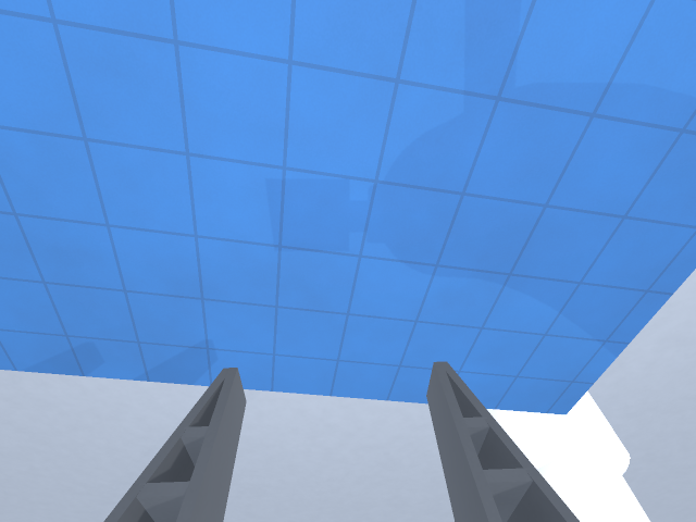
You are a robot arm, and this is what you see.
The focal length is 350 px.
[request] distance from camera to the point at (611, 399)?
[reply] 1.44 m from the camera.
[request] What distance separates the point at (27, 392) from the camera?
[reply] Around 1.35 m.
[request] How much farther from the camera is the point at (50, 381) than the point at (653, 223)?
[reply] Looks like 1.14 m.
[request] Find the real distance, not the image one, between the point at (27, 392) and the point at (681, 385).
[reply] Looks like 2.55 m.
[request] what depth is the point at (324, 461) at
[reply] About 1.69 m from the camera.
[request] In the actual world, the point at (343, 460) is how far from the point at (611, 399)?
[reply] Roughly 1.20 m.
